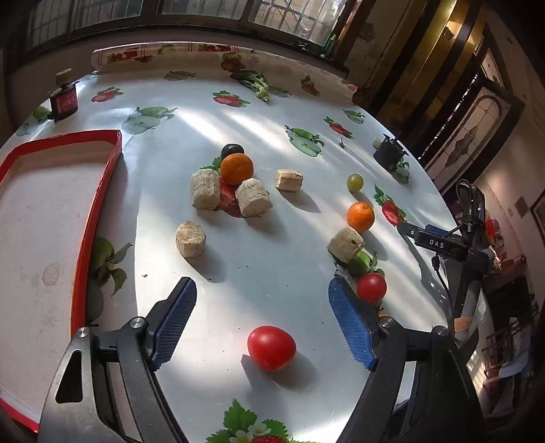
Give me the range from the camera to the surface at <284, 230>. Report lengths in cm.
22.8 centimetres.
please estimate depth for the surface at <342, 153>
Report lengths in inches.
It's about 16.4 inches away.
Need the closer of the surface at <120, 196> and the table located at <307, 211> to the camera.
The surface at <120, 196> is closer to the camera.
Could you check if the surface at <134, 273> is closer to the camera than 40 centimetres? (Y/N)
Y
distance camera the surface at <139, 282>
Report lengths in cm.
15.0 centimetres or so.
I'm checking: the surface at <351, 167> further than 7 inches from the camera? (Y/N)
Y
